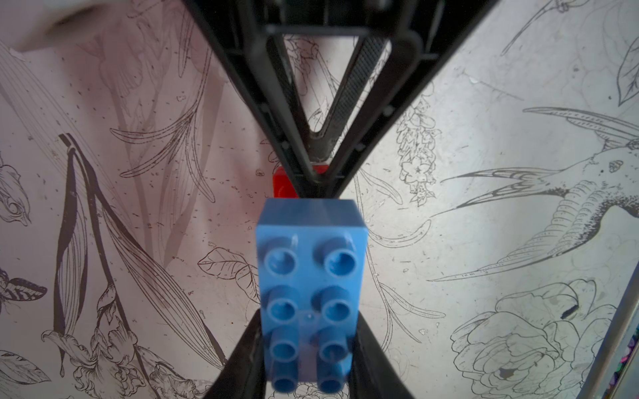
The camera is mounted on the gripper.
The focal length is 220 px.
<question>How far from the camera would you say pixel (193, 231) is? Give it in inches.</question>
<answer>roughly 7.0 in</answer>
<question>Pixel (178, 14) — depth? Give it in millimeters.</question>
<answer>roughly 135 mm</answer>
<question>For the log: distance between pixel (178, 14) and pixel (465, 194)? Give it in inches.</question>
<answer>roughly 8.6 in</answer>
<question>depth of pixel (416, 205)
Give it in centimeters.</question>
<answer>roughly 16.6 cm</answer>
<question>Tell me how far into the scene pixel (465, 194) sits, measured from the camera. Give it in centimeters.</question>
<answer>roughly 16.2 cm</answer>
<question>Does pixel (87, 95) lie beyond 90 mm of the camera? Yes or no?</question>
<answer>yes</answer>
